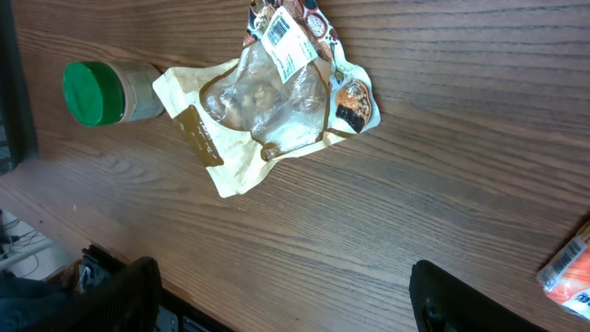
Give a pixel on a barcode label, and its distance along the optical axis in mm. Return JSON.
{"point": [288, 37], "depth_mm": 243}
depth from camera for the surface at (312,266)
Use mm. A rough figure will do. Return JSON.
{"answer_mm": 337}
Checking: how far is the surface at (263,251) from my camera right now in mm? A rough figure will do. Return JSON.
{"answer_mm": 366}
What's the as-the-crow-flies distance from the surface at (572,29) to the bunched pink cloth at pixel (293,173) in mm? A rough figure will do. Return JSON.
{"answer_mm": null}
